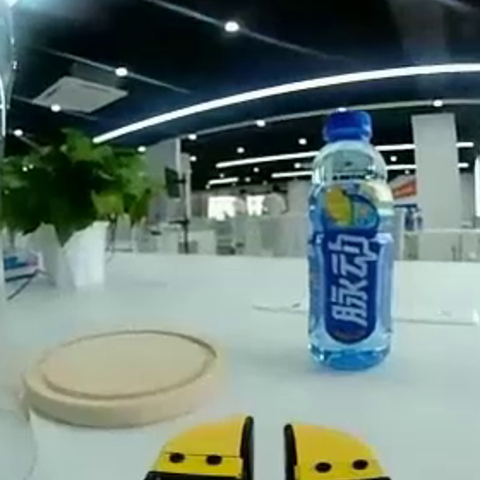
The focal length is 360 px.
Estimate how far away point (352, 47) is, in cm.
328.6
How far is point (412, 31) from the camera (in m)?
2.92
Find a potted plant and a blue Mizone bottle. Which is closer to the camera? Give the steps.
Potted plant: pixel (71, 192), depth ≈ 58.9 cm
Blue Mizone bottle: pixel (352, 273), depth ≈ 26.9 cm
Depths: 26.9 < 58.9
Closer: blue Mizone bottle
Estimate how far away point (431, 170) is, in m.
4.38
